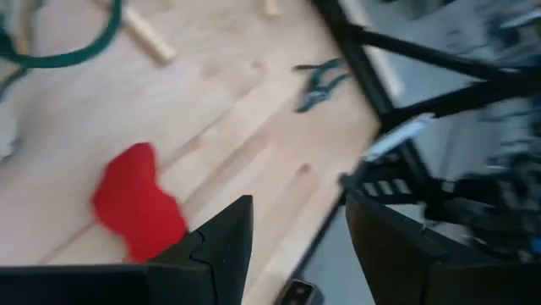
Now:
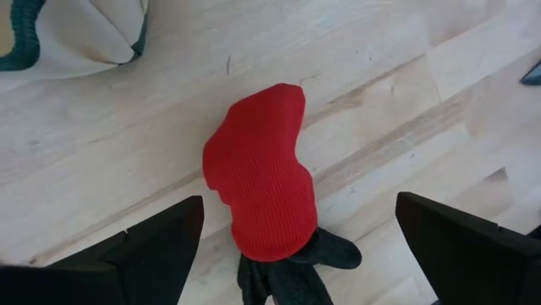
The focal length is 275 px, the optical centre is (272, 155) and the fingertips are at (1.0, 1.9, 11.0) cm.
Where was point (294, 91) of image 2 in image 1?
[148, 147]
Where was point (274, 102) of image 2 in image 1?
[135, 155]
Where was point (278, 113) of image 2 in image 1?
[140, 161]
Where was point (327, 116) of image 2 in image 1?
[180, 158]
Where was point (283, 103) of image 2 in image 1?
[141, 155]
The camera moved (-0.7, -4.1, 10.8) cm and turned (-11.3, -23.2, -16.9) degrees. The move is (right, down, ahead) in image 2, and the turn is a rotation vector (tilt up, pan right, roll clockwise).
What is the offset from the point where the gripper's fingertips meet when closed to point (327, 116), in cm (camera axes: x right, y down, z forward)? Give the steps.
Match in image 1: (180, 158)
Lens distortion: small, but there's too little parallax to triangulate reliably
Depth ≈ 21.2 cm
Right of the camera = (x - centre x) * depth / focal length = (327 - 272) * 21.2 / 275 = 4.2 cm
Down from the camera = (y - centre y) * depth / focal length = (116 - 155) * 21.2 / 275 = -3.0 cm
From the fingertips = (right, down, depth) - fingertips = (4.2, -3.0, 21.2) - (1.0, 1.9, 11.0) = (3.2, -4.9, 10.2) cm
Would the fingertips close on that exact spot? no
